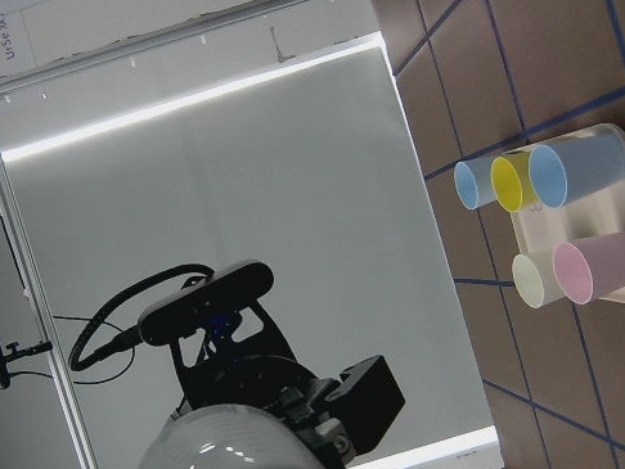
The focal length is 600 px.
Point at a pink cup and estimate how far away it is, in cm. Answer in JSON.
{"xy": [594, 265], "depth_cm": 66.6}
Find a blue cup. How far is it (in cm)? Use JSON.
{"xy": [471, 175], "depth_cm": 90.3}
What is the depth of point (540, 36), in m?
0.77
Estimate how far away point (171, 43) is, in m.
1.41
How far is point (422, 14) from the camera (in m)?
1.09
